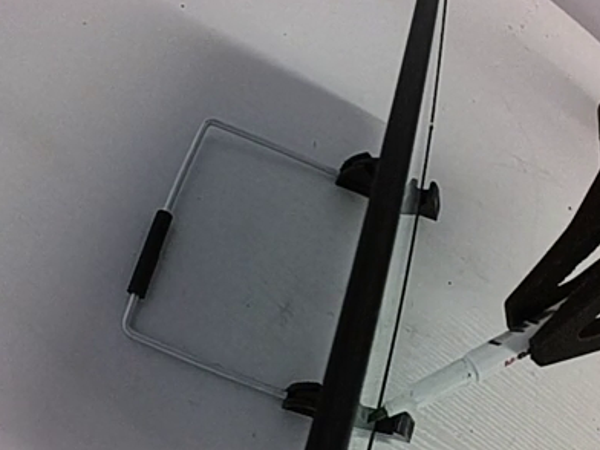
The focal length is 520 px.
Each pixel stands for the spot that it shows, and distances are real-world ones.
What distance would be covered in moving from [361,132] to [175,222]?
0.527 ft

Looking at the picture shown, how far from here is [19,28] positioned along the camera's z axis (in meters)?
0.347

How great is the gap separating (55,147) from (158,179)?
0.238 feet

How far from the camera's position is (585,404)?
1.112 ft

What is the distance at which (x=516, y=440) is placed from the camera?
310 mm

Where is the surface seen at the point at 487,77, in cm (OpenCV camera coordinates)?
(18.2, -14.8, 47.8)

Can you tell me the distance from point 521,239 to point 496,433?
15.9 centimetres

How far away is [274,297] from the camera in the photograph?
0.307 m

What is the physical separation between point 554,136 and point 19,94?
1.547 ft

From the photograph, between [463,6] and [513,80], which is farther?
[463,6]

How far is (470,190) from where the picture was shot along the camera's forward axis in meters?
0.398

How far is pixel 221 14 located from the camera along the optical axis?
40.8cm

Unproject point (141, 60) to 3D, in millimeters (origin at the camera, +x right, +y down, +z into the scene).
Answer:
(-117, -123, 363)

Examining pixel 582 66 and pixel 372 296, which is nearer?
pixel 372 296

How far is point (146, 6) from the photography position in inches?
15.39

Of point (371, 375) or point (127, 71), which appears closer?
point (371, 375)

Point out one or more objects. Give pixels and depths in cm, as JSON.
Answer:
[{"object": "stand", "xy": [150, 253], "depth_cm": 28.7}]

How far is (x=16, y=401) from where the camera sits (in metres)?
0.236
